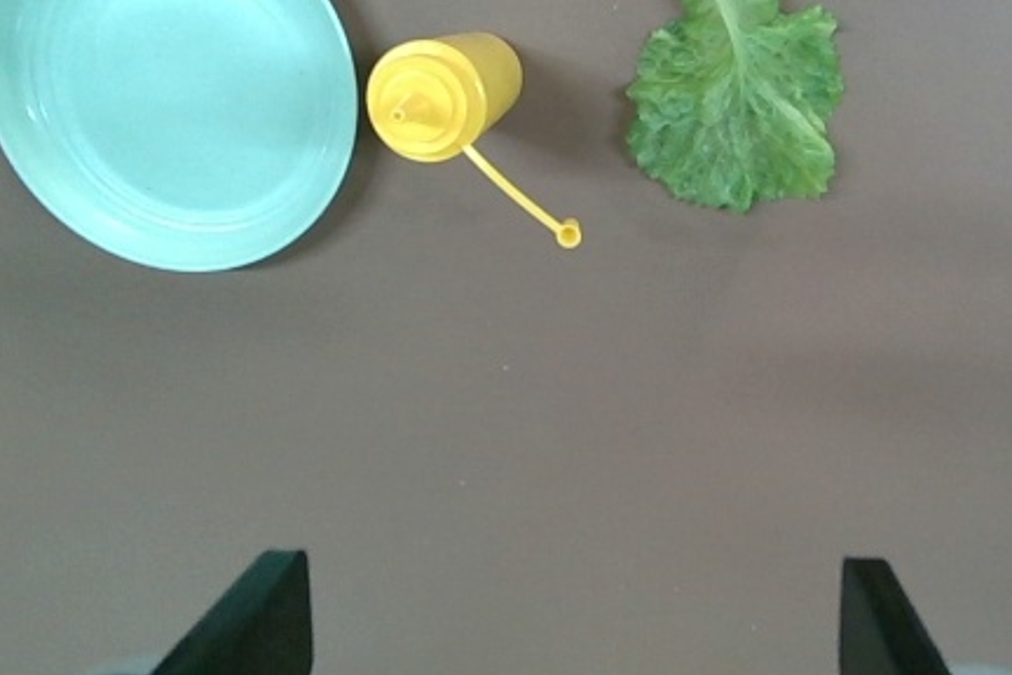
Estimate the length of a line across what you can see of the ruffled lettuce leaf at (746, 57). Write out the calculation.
True size ≈ 10.7 cm
Endpoints: (647, 40), (843, 75)
Apparent size = √((843 - 647)² + (75 - 40)²) = 199 px
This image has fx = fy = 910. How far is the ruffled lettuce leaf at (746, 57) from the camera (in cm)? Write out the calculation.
Distance = focal length × true size / apparent size = 910 × 10.7 / 199 = 48.9 cm
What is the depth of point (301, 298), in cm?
52.9
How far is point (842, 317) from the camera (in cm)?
52.9
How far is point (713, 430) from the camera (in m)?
0.550
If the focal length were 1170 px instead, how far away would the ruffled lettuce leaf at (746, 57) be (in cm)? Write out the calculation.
Distance = focal length × true size / apparent size = 1170 × 10.7 / 199 = 62.9 cm
